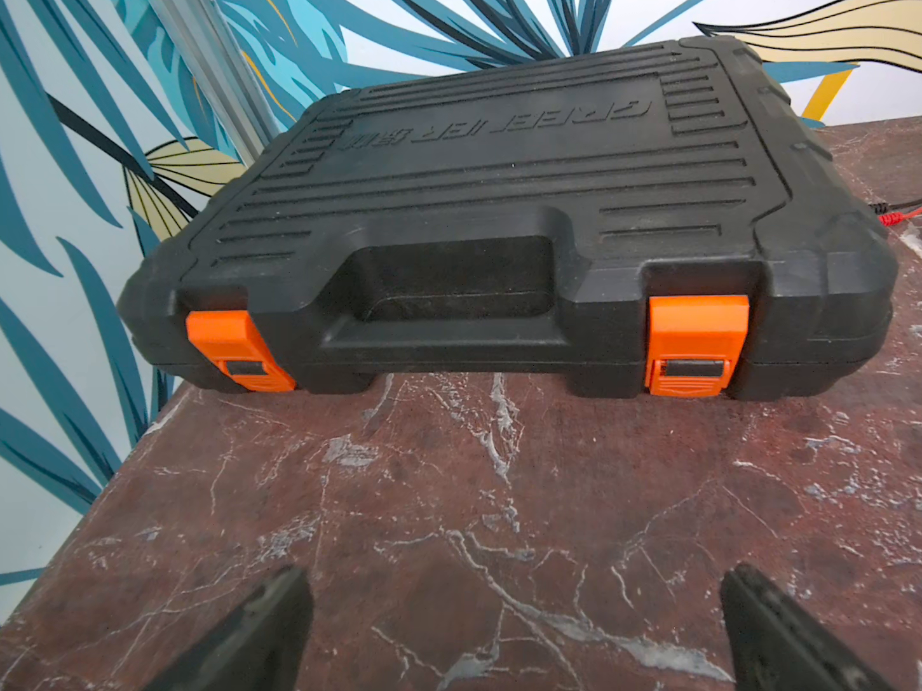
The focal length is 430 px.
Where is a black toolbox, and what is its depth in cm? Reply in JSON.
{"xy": [474, 221], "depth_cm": 20.9}
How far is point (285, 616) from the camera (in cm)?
8.6
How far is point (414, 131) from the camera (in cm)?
29.8
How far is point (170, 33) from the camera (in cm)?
35.3
